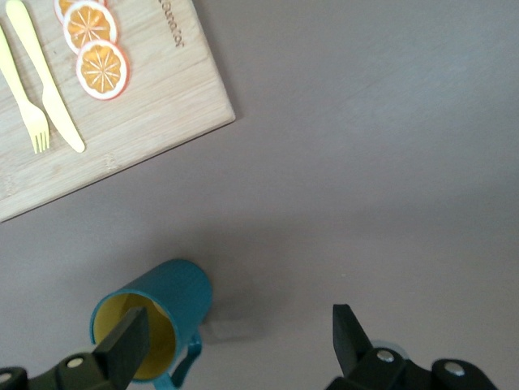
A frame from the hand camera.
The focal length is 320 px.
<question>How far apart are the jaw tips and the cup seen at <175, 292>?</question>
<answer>It measures 132 mm.</answer>
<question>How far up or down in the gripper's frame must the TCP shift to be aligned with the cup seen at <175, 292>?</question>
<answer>Move 37 mm down.</answer>
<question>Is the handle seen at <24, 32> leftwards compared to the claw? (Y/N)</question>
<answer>Y</answer>
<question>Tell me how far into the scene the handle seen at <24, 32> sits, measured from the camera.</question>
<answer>Roughly 325 mm.</answer>
